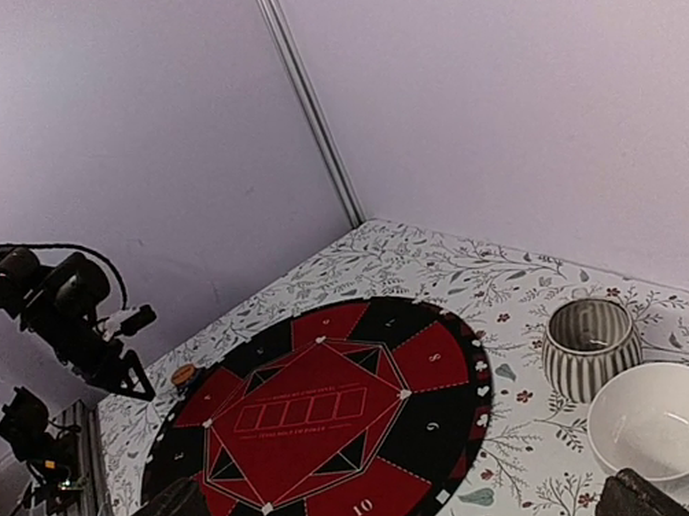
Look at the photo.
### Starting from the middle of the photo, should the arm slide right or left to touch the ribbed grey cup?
right

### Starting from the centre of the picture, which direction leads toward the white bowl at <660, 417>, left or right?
right

